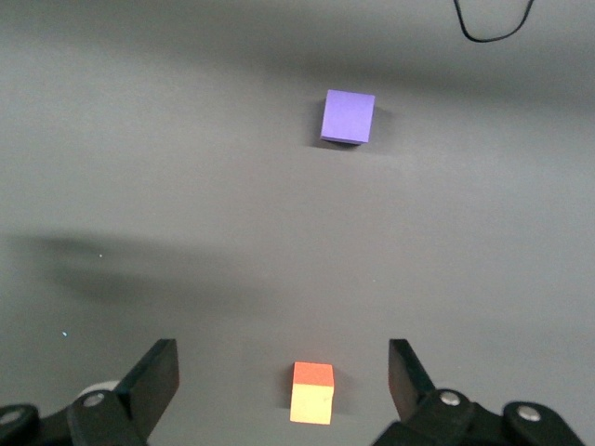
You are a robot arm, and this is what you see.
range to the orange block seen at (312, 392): 522 mm
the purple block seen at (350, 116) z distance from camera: 467 mm
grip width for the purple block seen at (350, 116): 64 mm
